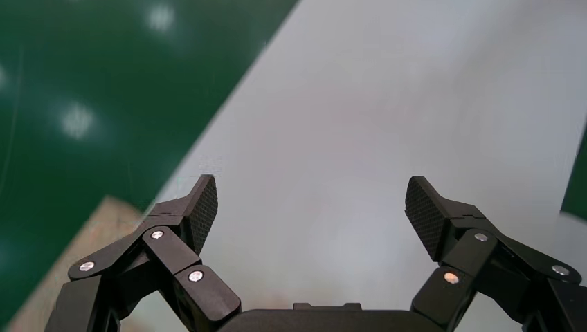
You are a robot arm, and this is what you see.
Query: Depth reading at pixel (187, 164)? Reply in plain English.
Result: Pixel (187, 164) sits about 47.7 cm away.
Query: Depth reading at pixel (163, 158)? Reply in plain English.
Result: Pixel (163, 158) sits about 47.8 cm away.
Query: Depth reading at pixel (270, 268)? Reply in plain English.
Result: Pixel (270, 268) sits about 45.0 cm away.
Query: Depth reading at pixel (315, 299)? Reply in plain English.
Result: Pixel (315, 299) sits about 44.3 cm away.
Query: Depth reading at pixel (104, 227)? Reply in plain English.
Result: Pixel (104, 227) sits about 45.3 cm away.
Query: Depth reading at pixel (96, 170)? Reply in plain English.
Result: Pixel (96, 170) sits about 47.1 cm away.
